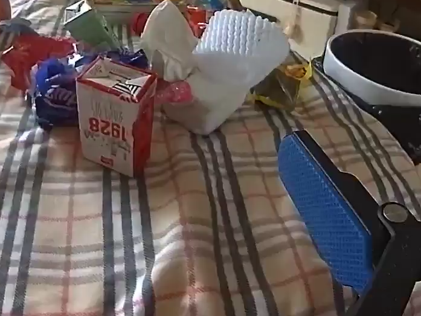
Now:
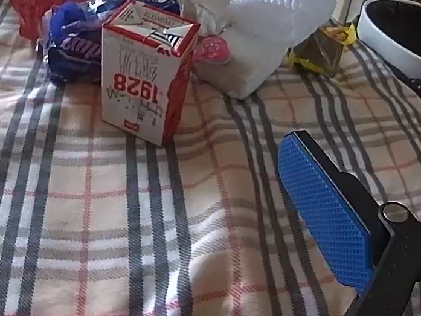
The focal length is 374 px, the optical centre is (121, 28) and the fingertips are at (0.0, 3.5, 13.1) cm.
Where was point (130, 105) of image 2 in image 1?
[105, 143]
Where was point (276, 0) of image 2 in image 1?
[232, 50]
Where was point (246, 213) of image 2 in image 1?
[201, 229]
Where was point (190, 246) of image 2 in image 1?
[154, 256]
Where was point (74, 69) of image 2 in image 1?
[58, 115]
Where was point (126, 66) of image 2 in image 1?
[98, 111]
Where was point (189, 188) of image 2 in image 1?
[155, 210]
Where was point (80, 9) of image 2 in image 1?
[60, 64]
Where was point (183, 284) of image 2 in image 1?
[147, 286]
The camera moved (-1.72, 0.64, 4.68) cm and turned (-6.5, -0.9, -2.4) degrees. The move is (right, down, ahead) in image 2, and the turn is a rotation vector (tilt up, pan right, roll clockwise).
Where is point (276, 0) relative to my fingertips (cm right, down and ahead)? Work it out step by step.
Match in image 1: (232, 50)
Lens distortion: too large to triangulate
Depth ≈ 26.4 cm
Right of the camera ≈ 11.7 cm
Down from the camera ≈ -2.1 cm
From the fingertips = (right, down, depth) − fingertips = (11.7, -2.1, 26.4) − (0.0, 3.5, 13.1) = (11.7, -5.6, 13.3) cm
Between the fingers? no
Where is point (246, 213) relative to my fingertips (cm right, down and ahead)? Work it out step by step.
Match in image 1: (201, 229)
Lens distortion: too large to triangulate
Depth ≈ 17.1 cm
Right of the camera ≈ 6.5 cm
Down from the camera ≈ 9.7 cm
From the fingertips = (right, down, depth) − fingertips = (6.5, 9.7, 17.1) − (0.0, 3.5, 13.1) = (6.5, 6.2, 4.0) cm
Between the fingers? no
